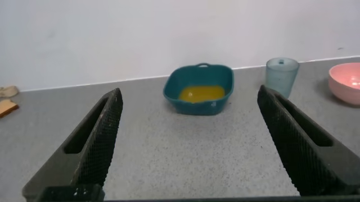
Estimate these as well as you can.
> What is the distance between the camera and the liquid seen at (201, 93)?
About 25.7 inches
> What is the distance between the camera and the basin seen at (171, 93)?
About 24.0 inches
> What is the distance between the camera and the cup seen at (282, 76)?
About 19.7 inches
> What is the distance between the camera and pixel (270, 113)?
About 4.1 inches
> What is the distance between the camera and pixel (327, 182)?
About 2.6 inches
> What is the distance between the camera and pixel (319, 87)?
About 22.6 inches
